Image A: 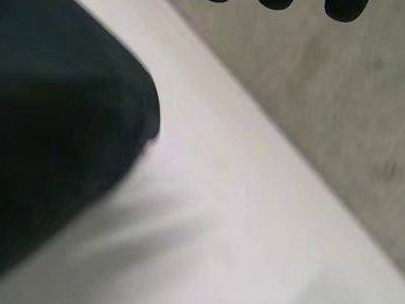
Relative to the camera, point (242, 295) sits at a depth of 30.6cm.
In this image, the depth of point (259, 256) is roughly 36.1cm.
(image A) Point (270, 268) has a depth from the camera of 36.0cm.
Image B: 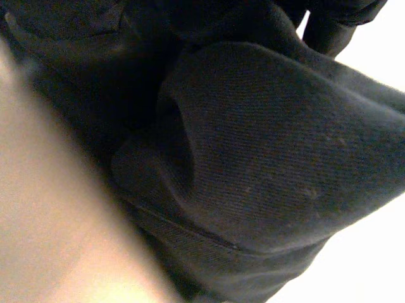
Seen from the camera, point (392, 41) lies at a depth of 49.8cm.
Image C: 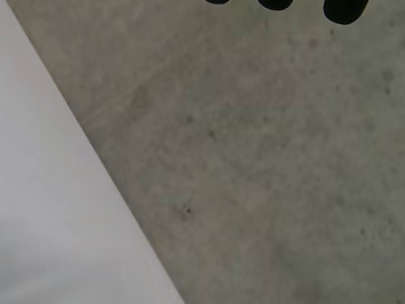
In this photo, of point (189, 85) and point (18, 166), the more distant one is point (189, 85).
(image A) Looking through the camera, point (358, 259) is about 52.6cm away.
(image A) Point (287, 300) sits 34.6cm from the camera.
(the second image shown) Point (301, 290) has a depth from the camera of 49.1cm.
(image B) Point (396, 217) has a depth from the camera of 49.6cm.
